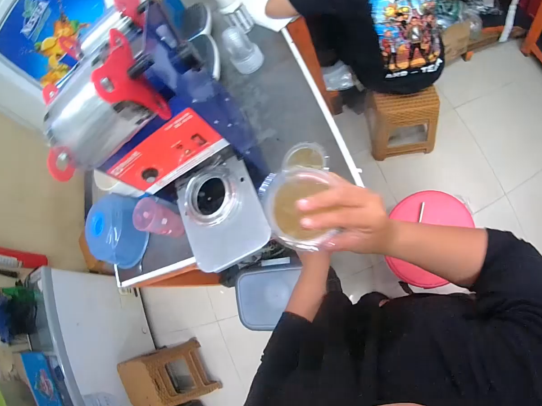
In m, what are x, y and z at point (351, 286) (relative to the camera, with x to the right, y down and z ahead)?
(0.360, 0.388, 1.201)

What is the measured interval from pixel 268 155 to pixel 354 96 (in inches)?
40.54

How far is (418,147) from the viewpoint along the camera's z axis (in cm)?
123.2

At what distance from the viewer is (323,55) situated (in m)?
1.28

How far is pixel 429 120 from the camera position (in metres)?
1.03

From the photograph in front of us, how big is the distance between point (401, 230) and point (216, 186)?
42.9 cm

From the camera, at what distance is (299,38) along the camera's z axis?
95.2cm

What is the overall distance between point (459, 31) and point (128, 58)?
5.137 ft

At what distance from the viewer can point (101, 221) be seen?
69.7cm

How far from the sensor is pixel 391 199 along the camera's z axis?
1281 millimetres

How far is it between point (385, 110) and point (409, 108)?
10.1 centimetres

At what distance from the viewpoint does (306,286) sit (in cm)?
47.8

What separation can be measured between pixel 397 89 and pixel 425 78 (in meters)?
0.12

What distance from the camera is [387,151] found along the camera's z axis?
1320 mm

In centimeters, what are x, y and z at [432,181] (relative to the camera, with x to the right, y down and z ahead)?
(82.8, -10.1, 125.8)

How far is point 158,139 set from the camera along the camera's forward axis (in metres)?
0.41

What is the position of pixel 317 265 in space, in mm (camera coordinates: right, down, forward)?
(80, 111, 477)
